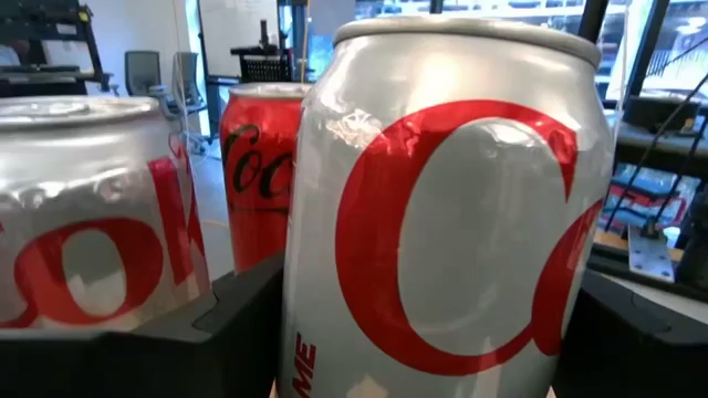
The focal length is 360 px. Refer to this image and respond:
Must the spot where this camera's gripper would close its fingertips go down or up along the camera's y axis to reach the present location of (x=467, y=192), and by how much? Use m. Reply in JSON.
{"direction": "up", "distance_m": 0.021}

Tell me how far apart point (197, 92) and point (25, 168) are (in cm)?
450.7

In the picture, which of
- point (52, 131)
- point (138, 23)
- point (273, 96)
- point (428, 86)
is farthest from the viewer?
point (138, 23)

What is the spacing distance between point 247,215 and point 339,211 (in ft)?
0.370

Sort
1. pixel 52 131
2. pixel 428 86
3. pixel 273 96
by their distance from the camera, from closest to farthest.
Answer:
1. pixel 428 86
2. pixel 52 131
3. pixel 273 96

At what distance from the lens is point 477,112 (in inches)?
2.26

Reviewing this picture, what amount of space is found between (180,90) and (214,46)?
23.73 inches

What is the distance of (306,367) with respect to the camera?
0.074 metres

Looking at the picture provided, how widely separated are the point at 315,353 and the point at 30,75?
10.201 ft

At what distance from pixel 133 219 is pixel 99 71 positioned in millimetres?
2905

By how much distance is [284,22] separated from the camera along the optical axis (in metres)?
3.418

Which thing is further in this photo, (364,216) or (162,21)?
(162,21)

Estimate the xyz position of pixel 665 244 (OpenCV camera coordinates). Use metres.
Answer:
(0.495, 0.068, 0.569)

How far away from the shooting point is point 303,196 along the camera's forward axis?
0.232 ft

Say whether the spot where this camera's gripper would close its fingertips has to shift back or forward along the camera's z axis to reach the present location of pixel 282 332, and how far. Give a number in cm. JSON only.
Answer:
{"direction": "back", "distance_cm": 2.8}

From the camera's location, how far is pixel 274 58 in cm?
216.3

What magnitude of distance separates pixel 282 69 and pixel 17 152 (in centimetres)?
226.9

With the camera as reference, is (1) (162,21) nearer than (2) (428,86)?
No

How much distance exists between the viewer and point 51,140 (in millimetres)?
85

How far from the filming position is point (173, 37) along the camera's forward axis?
12.659ft

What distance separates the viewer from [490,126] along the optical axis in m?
0.057

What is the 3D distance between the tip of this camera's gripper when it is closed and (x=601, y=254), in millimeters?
594

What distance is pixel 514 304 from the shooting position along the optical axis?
0.062m

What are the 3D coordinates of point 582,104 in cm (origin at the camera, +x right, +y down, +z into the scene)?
(3.9, -1.7, 6.2)

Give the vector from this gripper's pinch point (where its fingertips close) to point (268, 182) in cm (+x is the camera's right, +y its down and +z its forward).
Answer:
(-5.0, -2.8, 4.9)

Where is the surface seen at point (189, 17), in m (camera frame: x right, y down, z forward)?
(-1.805, -2.001, 3.825)

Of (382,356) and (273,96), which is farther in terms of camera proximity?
(273,96)
